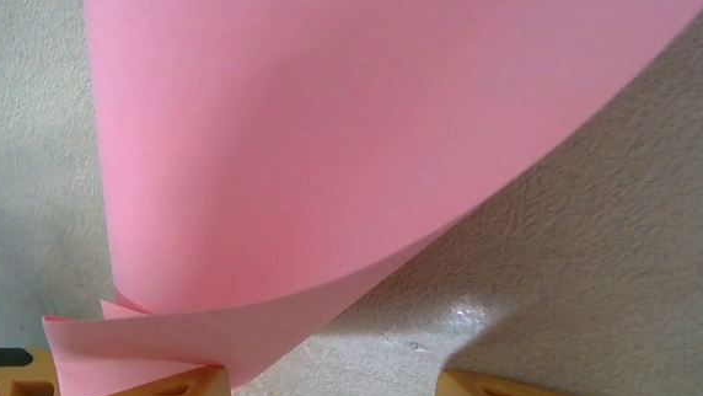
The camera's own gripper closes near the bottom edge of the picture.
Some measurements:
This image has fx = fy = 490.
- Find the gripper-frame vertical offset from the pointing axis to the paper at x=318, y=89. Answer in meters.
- up 0.06 m
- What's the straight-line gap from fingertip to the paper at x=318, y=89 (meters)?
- roughly 0.06 m
